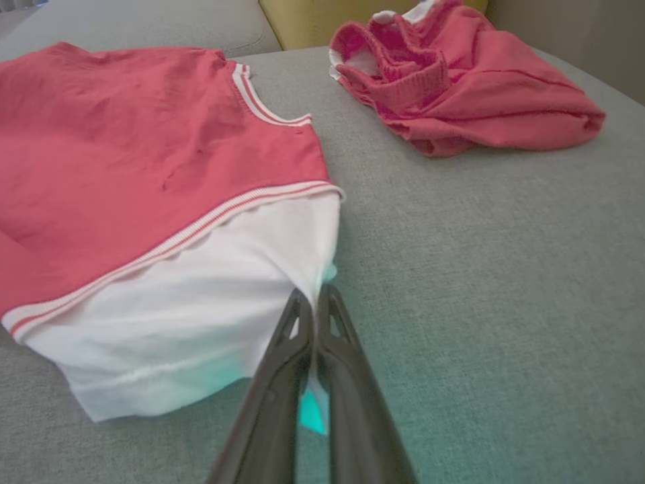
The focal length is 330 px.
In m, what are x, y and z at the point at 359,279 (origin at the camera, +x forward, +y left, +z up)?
(0.162, -0.018, -0.018)

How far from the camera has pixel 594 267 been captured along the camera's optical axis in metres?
0.167

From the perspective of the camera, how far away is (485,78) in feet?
0.711

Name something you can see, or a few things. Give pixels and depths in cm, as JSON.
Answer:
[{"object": "white sleeve", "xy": [203, 303], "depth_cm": 11.8}]

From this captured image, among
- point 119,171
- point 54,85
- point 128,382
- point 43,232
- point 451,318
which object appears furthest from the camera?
point 54,85

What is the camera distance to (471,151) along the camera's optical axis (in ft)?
0.741

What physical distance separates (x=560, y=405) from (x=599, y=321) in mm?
49

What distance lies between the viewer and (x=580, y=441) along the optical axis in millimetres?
115

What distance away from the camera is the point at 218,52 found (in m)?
0.328

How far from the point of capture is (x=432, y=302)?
154 mm

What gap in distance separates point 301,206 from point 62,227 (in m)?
0.135

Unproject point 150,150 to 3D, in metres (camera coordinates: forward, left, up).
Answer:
(0.218, 0.113, 0.060)

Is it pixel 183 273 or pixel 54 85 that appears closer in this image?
pixel 183 273

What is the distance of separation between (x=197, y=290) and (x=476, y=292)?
0.407 ft

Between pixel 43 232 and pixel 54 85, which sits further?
pixel 54 85

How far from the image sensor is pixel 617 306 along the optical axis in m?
0.152

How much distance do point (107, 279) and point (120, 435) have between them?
0.212 feet

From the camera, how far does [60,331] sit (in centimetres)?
12.1
